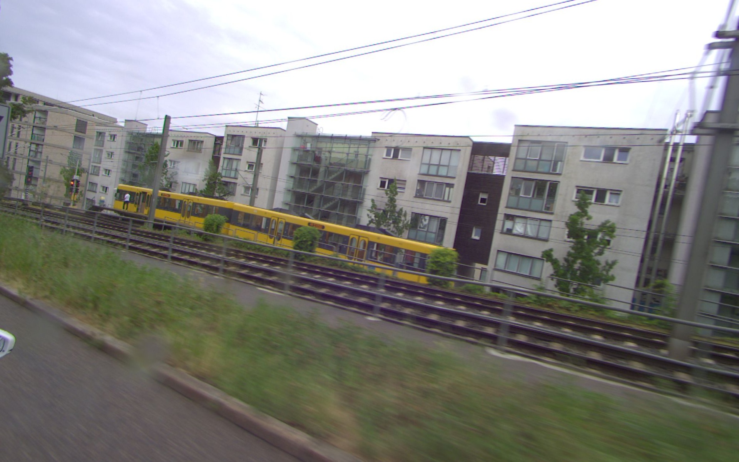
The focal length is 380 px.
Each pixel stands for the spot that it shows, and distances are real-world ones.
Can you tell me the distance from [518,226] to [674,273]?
9508 millimetres

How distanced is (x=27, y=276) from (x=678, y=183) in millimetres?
33031

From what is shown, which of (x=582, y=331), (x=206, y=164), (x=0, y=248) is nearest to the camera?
(x=0, y=248)

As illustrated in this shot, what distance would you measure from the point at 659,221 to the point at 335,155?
28829 millimetres

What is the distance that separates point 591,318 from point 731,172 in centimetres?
560

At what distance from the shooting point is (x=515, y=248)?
28.1 meters

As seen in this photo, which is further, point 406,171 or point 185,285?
point 406,171

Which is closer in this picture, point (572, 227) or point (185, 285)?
point (185, 285)

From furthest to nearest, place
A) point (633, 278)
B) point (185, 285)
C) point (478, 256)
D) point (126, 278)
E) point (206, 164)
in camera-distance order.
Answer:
1. point (206, 164)
2. point (478, 256)
3. point (633, 278)
4. point (185, 285)
5. point (126, 278)

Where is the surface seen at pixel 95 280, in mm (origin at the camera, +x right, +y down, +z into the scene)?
(-3634, 490, 5003)

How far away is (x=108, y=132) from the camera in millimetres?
61484

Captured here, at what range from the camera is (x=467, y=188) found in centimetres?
3143

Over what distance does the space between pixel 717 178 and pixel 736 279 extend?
2357 cm

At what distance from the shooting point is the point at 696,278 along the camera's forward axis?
7.29 metres

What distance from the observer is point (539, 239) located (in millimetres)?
27313

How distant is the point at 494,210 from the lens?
98.9ft

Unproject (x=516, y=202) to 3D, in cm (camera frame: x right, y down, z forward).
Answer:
(1087, -282, 2841)

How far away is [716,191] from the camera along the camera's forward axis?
7249 millimetres

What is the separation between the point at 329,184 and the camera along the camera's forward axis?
3780 cm

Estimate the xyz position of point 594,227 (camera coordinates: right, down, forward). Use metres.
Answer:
(14.99, -0.89, 25.54)

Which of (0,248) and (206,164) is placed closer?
(0,248)

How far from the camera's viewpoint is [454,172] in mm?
30992

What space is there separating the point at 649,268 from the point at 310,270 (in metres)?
23.2
